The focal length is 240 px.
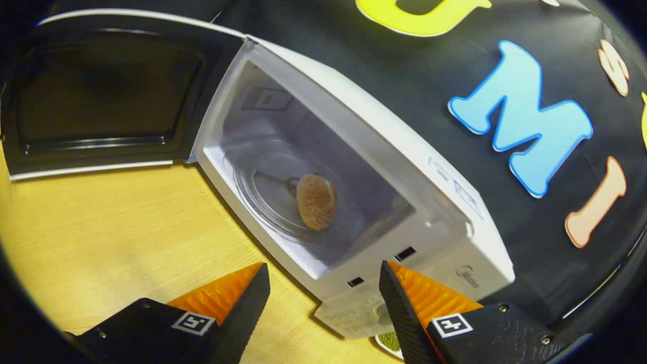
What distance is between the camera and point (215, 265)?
25.5 centimetres

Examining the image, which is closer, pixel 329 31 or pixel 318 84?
pixel 318 84

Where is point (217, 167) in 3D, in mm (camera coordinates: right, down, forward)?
(-160, -24, 318)

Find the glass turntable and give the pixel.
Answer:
(269, 193)

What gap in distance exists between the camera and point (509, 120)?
36.8 centimetres

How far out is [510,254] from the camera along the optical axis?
412 mm

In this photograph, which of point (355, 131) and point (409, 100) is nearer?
point (355, 131)

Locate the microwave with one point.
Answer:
(412, 196)

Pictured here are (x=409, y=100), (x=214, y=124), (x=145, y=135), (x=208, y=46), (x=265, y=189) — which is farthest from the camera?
(x=409, y=100)

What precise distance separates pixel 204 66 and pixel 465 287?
381 mm

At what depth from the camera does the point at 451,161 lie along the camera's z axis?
44.8 cm

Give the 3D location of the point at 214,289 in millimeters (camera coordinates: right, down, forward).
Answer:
(-59, 66, 101)

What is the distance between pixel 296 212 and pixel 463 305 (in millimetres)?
287

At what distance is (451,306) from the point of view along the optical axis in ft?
0.269

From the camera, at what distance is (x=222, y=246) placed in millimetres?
284

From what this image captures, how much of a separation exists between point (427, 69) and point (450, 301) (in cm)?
51.2

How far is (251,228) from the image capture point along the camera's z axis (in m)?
0.307

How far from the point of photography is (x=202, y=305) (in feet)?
0.272

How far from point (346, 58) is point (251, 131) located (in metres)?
0.313

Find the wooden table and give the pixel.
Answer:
(104,246)
